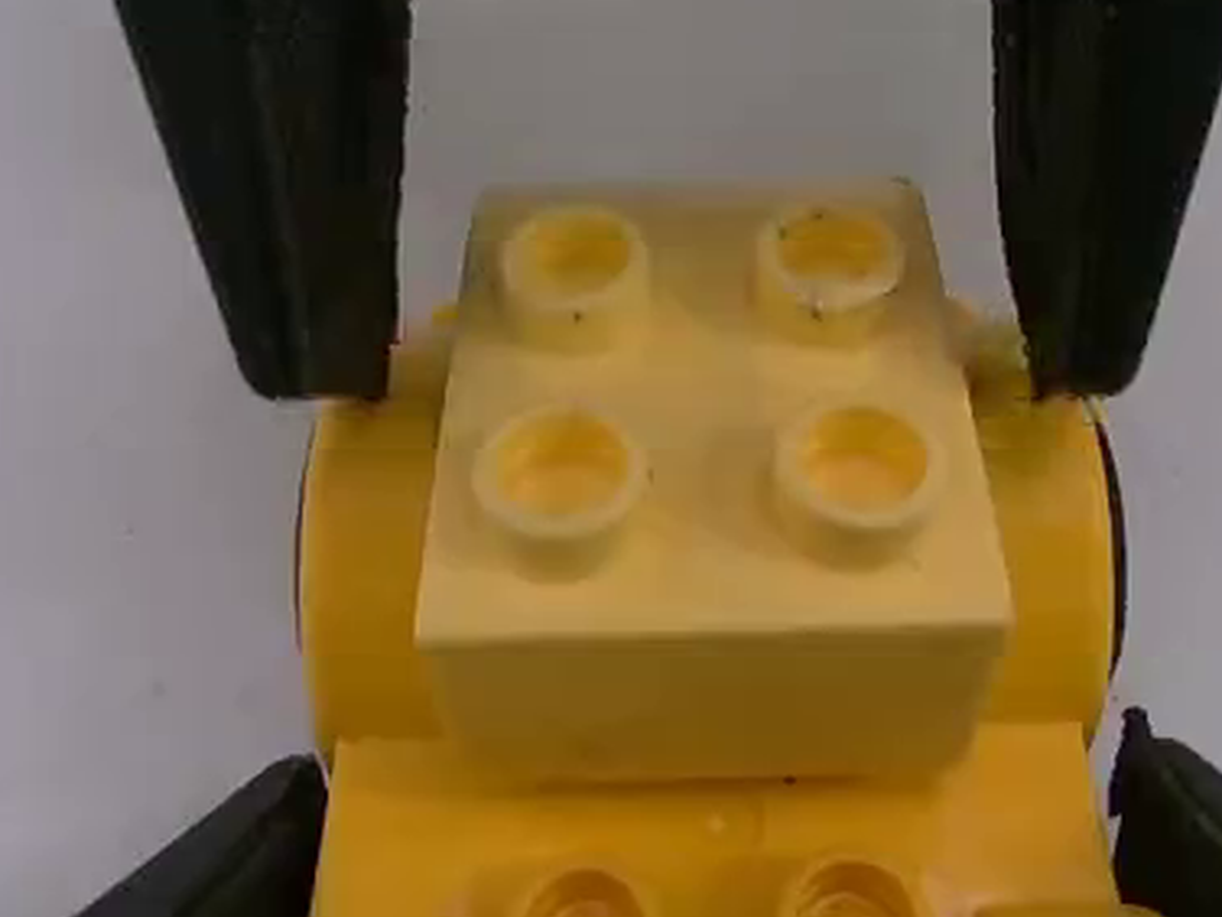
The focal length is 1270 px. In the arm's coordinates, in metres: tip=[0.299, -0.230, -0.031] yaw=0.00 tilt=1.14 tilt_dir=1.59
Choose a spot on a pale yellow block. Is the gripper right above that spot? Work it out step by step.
Pale yellow block: at (713, 508)
Where the gripper would land: (727, 818)
Gap right in the picture ≈ 0.000 m
Gap up in the picture ≈ 0.005 m
Picture right, in the arm's axes = (cos(yaw), sin(yaw)) = (cos(0.00), sin(0.00)) = (1.000, 0.000)
Picture up, in the arm's axes = (-sin(yaw), cos(yaw)) = (0.000, 1.000)
Move = gap right · picture right + gap up · picture up = 0.000 · (1.000, 0.000) + 0.005 · (0.000, 1.000) = (0.000, 0.005) m
Goal = tip + move = (0.299, -0.230) + (0.000, 0.005) = (0.299, -0.225) m
Distance to move = √(0.000² + 0.005²) = 0.005 m
Lined up (within 0.02 m)? 0.005 < 0.02, so yes
